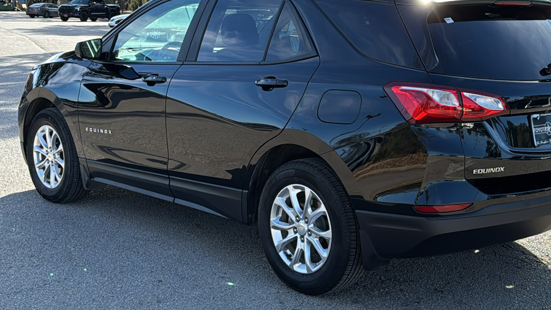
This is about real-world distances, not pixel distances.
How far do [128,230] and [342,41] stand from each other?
7.36 ft

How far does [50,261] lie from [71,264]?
157 millimetres

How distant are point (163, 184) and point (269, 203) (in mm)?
1036

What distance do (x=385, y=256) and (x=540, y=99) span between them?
113 cm

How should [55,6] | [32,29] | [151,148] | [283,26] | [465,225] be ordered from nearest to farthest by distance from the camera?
[465,225], [283,26], [151,148], [32,29], [55,6]

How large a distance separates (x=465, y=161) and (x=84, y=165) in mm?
3173

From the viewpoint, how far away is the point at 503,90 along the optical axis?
3.44 m

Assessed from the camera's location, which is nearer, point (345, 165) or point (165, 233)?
point (345, 165)

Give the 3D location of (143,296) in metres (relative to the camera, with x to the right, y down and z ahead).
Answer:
(-0.71, 0.77, 3.97)

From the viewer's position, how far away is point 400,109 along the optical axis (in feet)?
11.1

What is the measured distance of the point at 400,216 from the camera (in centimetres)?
345

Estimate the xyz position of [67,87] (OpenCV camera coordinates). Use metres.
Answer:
(-1.58, -0.52, 5.57)

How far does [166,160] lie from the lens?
4.75 m

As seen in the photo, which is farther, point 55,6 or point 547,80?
point 55,6

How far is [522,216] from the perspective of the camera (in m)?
3.53

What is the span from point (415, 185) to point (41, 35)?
1219 inches

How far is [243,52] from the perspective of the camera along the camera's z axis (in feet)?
14.0

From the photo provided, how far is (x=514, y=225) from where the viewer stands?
11.6 feet

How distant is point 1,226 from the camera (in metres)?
5.20

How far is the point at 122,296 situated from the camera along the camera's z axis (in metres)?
3.98

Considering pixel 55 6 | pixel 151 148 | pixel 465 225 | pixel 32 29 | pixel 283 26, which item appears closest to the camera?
pixel 465 225

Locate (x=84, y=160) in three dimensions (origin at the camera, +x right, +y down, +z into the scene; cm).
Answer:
(-143, 4, 550)
